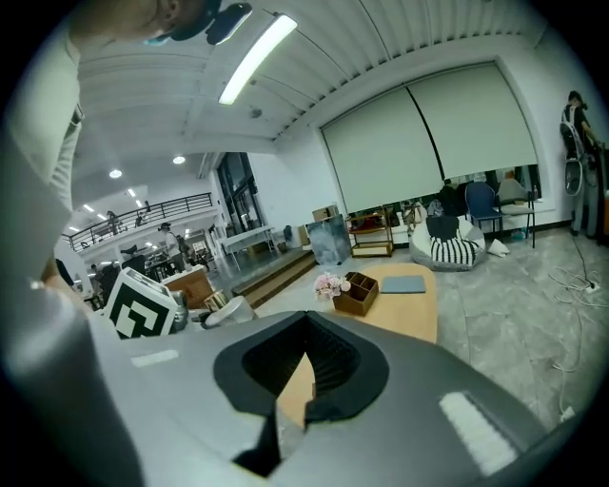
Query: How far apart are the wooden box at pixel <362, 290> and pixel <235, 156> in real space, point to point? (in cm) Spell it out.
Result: six hundred sixty centimetres
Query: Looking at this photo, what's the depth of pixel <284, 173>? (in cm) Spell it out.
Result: three hundred twenty-six centimetres
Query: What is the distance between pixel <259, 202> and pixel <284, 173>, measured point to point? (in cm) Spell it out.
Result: one hundred ninety-nine centimetres
